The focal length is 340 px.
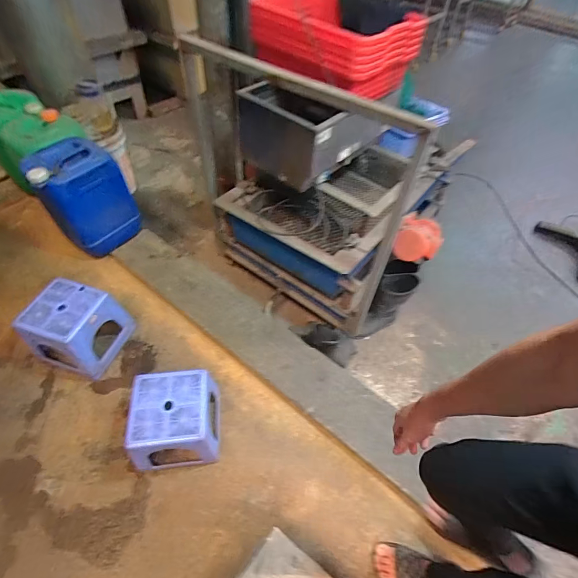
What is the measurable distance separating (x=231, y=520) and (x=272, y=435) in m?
0.266

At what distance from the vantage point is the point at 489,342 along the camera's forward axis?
1608 mm

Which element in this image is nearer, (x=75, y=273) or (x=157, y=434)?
(x=157, y=434)

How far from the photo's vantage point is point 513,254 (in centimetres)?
199.1

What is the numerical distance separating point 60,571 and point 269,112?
1.439 meters

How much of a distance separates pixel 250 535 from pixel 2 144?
1.788m

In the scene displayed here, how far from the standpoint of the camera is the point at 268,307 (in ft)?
5.051

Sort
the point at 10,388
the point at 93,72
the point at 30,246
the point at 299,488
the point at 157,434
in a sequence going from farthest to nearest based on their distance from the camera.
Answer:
the point at 93,72 > the point at 30,246 > the point at 10,388 > the point at 299,488 > the point at 157,434

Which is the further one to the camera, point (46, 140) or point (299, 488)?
point (46, 140)

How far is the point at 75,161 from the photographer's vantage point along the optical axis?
136.6 centimetres

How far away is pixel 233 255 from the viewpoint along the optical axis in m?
1.699

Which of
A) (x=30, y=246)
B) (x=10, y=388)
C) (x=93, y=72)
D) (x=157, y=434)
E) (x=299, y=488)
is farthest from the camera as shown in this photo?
(x=93, y=72)

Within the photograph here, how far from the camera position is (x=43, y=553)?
0.968 meters

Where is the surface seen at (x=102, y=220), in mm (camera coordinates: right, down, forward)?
(-811, -296, 1510)

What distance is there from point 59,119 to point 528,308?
7.909 feet

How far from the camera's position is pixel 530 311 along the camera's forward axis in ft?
5.702

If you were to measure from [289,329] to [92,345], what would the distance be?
28.01 inches

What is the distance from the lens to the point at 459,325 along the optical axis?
65.21 inches

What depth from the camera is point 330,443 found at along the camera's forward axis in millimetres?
1150

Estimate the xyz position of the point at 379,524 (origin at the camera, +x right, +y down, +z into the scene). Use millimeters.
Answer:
(270, 705, 1023)

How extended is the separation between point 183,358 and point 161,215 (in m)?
1.040

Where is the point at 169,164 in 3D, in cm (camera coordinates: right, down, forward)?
(-78.8, -82.3, 228.5)

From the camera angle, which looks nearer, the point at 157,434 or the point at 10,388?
the point at 157,434
